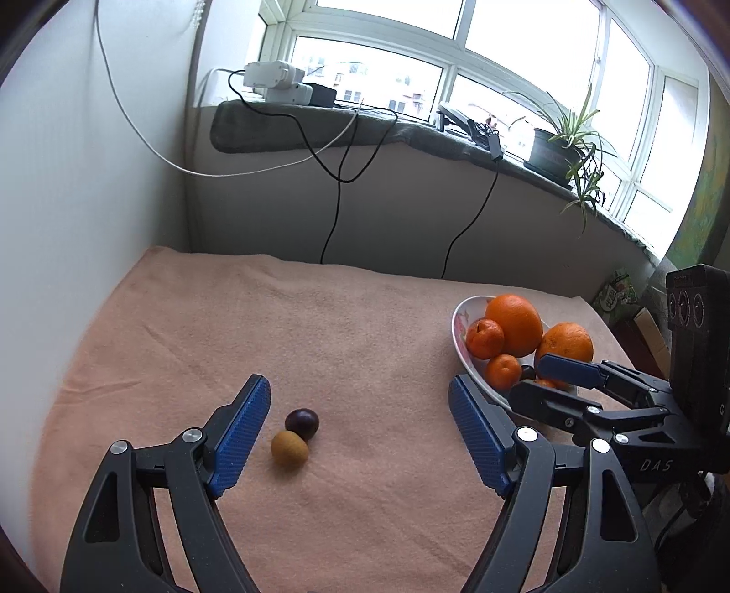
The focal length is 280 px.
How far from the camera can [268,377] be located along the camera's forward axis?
224 mm

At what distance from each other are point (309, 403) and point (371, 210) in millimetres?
345

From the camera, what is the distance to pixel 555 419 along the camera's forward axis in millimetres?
104

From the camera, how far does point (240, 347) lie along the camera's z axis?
0.239m

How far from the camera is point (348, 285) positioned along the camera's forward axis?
336 mm

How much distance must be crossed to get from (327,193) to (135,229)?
29.8 centimetres

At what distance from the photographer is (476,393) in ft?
0.318

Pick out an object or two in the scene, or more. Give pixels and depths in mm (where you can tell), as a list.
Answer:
- dark purple small fruit [301,422]: 183 mm
- potted plant [566,142]
- plate [461,333]: 281 mm
- peach cloth [356,329]: 286 mm
- yellow-brown small fruit [289,449]: 162 mm

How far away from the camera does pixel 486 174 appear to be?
436 mm

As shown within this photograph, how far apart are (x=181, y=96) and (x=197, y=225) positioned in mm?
241

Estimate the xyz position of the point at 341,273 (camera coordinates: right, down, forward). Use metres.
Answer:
(-0.022, -0.038, 0.354)

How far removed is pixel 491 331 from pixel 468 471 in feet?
0.443

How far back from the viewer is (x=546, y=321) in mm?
381

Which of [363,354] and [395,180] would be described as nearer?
[363,354]

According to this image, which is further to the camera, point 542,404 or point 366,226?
point 366,226

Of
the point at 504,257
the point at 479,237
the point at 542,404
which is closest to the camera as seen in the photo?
the point at 542,404

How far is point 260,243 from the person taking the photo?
47.4 centimetres

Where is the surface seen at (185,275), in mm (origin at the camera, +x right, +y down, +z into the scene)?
(-209, -34, 289)
